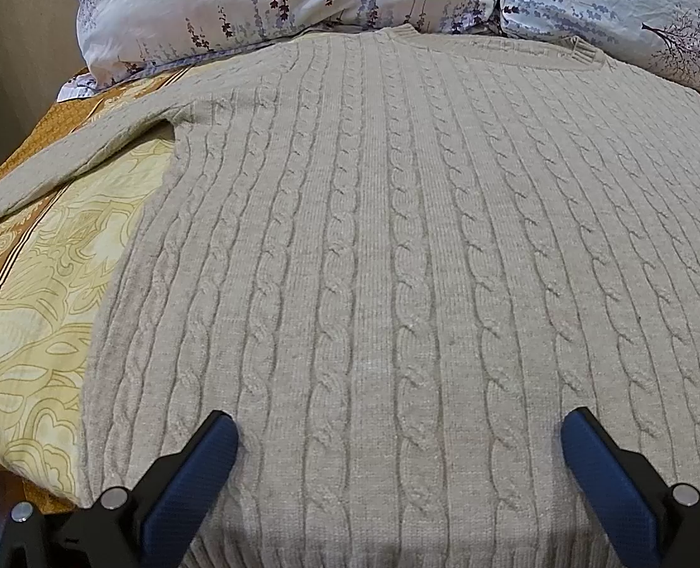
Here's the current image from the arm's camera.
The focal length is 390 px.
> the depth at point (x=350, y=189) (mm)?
171 mm.
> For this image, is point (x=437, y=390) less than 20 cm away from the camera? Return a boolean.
True
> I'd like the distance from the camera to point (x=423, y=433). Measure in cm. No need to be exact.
10 cm.
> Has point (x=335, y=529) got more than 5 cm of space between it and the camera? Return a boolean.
True
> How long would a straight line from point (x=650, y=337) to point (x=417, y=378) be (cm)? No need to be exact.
9 cm.
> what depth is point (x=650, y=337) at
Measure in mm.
109 mm.
